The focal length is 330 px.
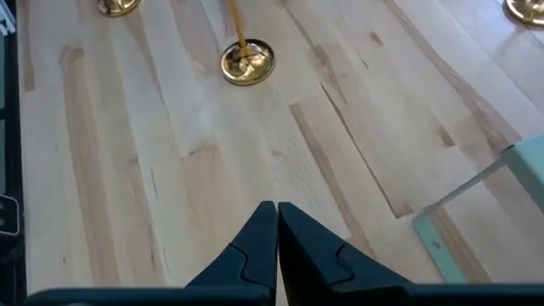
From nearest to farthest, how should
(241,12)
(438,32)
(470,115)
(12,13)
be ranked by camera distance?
1. (470,115)
2. (438,32)
3. (241,12)
4. (12,13)

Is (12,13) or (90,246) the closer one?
(90,246)

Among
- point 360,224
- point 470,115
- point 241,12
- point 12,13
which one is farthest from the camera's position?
point 12,13

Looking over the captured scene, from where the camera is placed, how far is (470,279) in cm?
28.3

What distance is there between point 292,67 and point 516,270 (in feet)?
0.952

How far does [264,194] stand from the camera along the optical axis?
1.094 feet

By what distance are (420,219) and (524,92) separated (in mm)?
176

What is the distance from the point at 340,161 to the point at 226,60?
18.3 cm

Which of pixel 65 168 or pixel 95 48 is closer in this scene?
pixel 65 168

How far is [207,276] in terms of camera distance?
0.060 metres

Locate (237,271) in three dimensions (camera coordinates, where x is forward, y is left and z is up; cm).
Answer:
(6.2, 0.7, -2.2)

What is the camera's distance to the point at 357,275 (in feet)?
0.203

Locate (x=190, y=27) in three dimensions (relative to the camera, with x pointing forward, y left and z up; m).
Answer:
(0.444, 0.109, 0.168)

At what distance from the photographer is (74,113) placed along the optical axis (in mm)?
404

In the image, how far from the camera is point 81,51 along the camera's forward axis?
448 mm

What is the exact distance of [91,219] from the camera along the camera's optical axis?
1.117 feet

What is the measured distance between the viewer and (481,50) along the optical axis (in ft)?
1.244

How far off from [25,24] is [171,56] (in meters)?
0.265

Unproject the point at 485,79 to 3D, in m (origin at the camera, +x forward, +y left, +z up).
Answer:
(0.363, -0.223, 0.077)

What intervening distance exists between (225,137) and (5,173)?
27.1 cm

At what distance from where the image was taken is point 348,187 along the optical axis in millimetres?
328

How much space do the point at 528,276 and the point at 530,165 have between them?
171 mm

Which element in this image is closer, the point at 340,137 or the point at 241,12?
the point at 340,137
